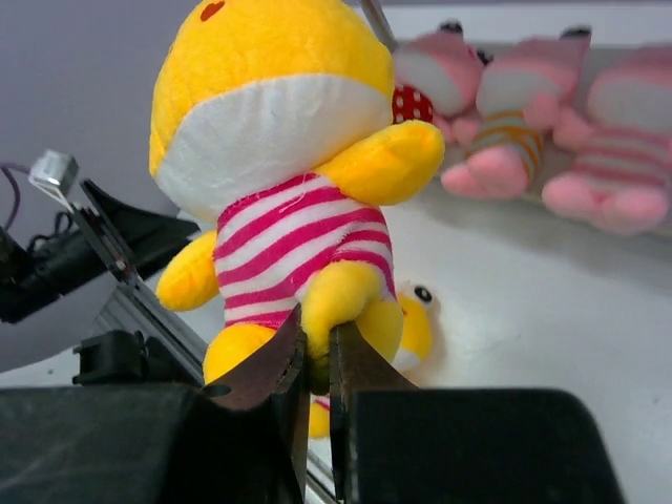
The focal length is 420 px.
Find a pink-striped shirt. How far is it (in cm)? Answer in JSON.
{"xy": [278, 235], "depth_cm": 14.7}
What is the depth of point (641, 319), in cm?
39.6
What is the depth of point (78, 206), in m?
0.430
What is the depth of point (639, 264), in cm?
41.5
